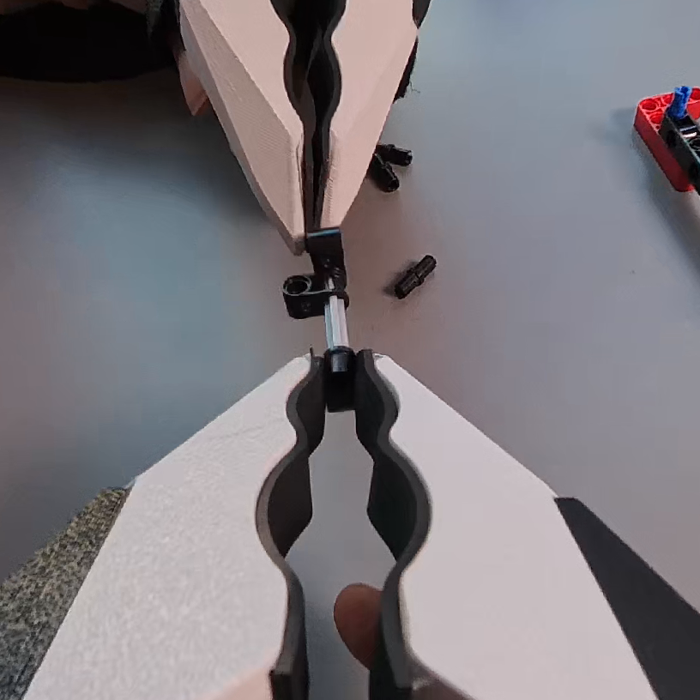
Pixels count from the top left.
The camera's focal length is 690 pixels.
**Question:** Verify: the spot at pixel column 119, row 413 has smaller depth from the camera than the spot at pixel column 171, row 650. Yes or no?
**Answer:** No.

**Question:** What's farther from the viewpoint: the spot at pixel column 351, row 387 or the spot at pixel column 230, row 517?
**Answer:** spot at pixel column 351, row 387

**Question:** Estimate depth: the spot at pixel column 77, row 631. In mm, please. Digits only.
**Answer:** 71

